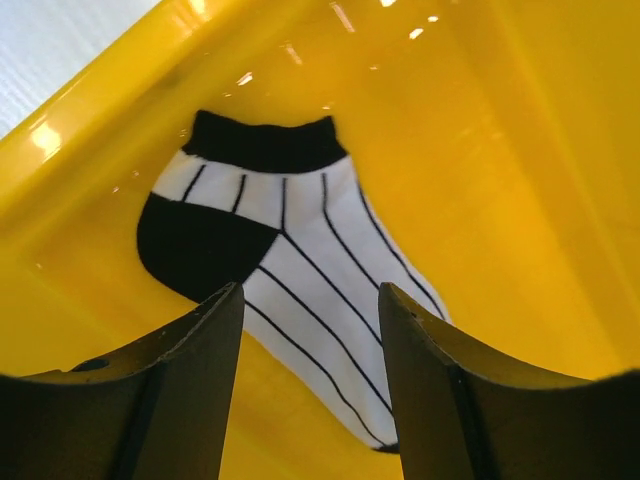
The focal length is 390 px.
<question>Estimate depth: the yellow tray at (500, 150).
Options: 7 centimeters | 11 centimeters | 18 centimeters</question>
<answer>18 centimeters</answer>
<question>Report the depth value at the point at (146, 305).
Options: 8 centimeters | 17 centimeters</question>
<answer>17 centimeters</answer>
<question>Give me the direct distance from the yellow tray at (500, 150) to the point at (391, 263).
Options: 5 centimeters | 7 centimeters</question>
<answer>7 centimeters</answer>
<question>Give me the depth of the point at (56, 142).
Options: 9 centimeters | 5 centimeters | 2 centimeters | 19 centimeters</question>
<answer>9 centimeters</answer>
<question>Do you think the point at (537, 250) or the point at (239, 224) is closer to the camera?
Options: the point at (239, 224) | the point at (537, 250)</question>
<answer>the point at (239, 224)</answer>
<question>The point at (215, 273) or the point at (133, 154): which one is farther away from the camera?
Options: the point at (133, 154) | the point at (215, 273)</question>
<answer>the point at (215, 273)</answer>
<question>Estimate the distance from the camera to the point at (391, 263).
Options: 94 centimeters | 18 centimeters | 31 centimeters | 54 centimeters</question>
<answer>18 centimeters</answer>
